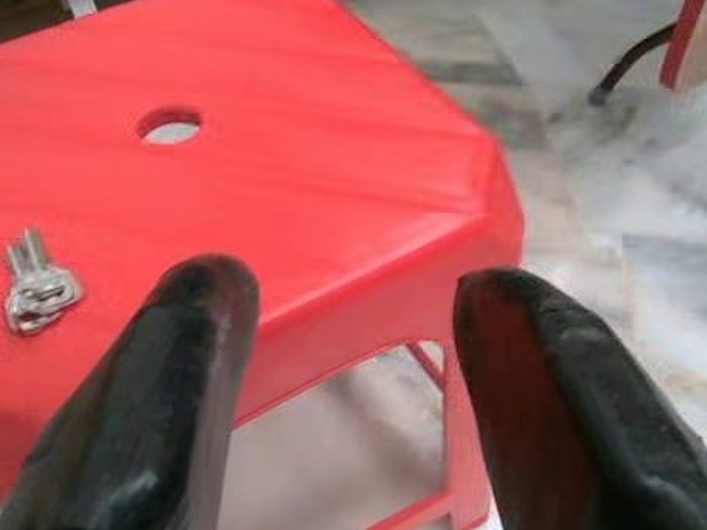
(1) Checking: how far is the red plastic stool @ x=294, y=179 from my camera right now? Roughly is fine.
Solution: approximately 287 millimeters
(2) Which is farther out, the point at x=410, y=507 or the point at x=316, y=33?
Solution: the point at x=410, y=507
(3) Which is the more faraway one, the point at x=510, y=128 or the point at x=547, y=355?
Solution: the point at x=510, y=128
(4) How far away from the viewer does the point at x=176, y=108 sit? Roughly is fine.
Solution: approximately 322 millimeters
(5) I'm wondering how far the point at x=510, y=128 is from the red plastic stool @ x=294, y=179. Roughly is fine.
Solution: approximately 761 millimeters
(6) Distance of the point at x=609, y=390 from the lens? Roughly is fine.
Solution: approximately 63 millimeters
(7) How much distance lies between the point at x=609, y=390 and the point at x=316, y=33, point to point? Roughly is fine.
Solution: approximately 336 millimeters
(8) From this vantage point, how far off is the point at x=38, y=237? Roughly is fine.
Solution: approximately 265 millimeters
